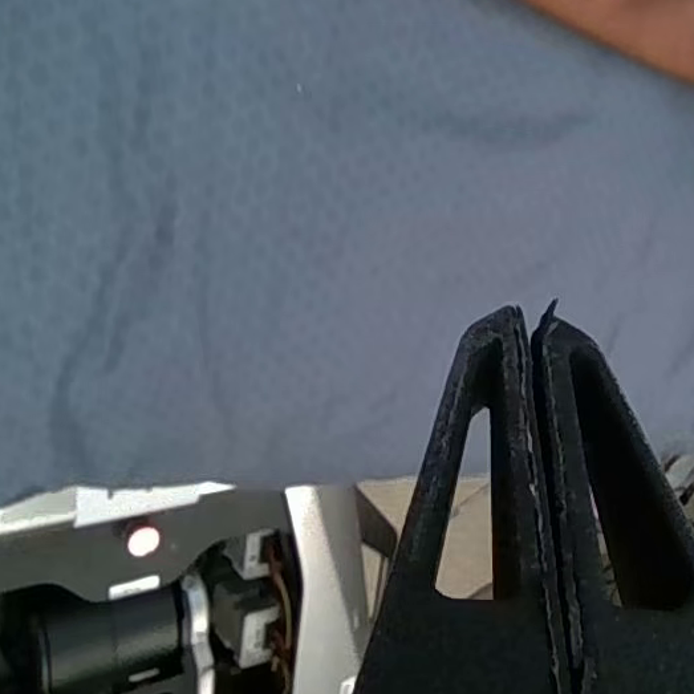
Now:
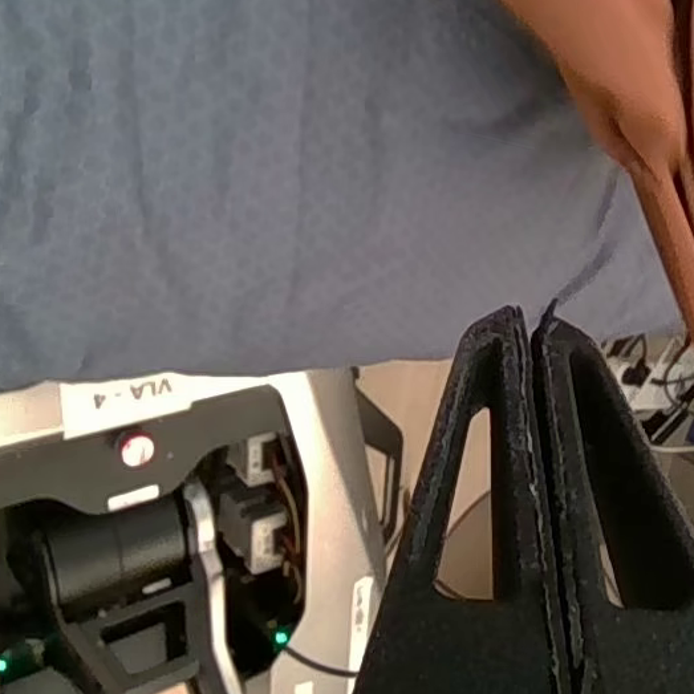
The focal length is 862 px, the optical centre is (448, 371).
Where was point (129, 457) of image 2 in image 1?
[134, 546]
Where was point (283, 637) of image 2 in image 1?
out of view
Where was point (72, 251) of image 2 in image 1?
[137, 378]
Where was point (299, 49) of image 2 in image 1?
[350, 210]
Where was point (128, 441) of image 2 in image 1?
[134, 531]
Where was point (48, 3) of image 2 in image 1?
[146, 173]
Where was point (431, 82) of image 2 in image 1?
[462, 238]
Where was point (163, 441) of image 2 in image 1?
[168, 532]
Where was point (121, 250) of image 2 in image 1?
[180, 378]
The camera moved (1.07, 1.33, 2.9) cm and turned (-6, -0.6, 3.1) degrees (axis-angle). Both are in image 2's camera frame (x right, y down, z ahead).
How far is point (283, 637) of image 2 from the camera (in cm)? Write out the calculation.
Match in image 1: out of view, so can't triangulate
Estimated depth: about 82.2 cm
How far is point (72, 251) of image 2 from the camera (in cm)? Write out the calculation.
Match in image 1: (137, 378)
Lens distortion: small
Without the rotation = (137, 378) rotated by (6, 0.6, -3.1) degrees = (144, 304)
Disparity in x = 144 - 72 = 72 px
Pixels from centre = 144 - 448 = -304 px
Depth = (focal length * move right - pixels from centre * move ahead) / disparity = (862 * 1.07 - (-304) * 2.9) / 72 = (922.34 - (-881.6)) / 72 = 1803.94 / 72 = 25.1 cm
